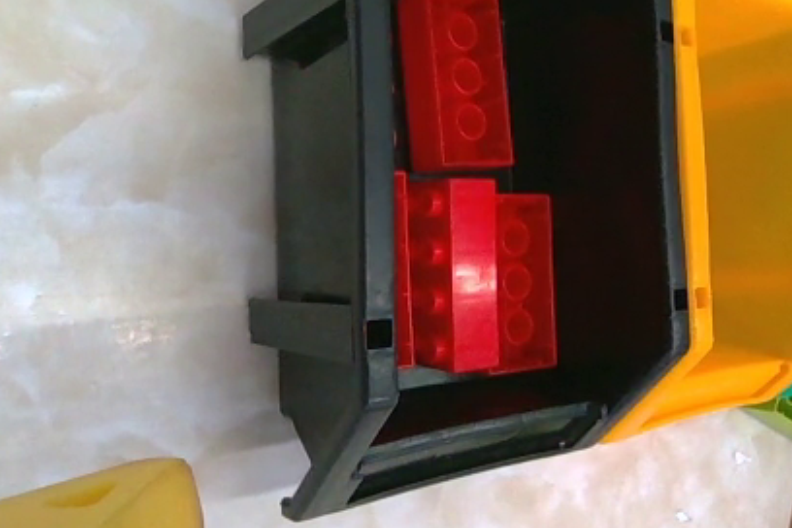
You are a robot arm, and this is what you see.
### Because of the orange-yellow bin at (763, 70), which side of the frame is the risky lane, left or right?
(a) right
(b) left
(a)

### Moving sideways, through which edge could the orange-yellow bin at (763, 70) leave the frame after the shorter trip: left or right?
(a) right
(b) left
(a)

